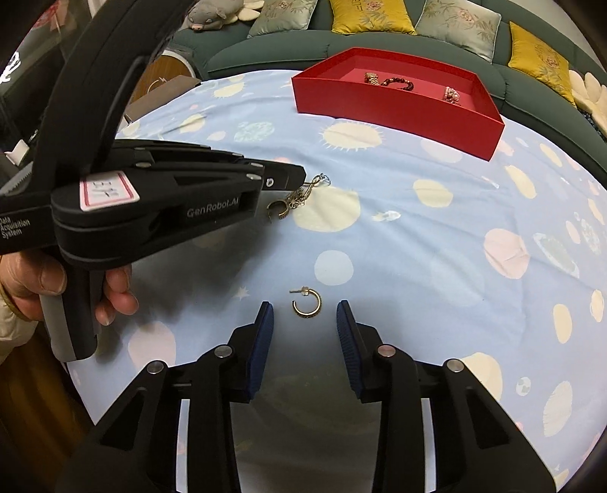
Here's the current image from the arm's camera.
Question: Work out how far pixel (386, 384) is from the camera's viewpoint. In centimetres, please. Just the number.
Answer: 6.4

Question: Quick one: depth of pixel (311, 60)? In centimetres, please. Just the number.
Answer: 72.0

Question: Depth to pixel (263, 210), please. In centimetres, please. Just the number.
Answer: 17.9

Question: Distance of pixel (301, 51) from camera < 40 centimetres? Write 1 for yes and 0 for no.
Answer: 0

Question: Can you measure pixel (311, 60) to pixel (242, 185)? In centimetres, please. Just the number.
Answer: 96.4

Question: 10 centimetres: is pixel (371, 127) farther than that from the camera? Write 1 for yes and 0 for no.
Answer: 1

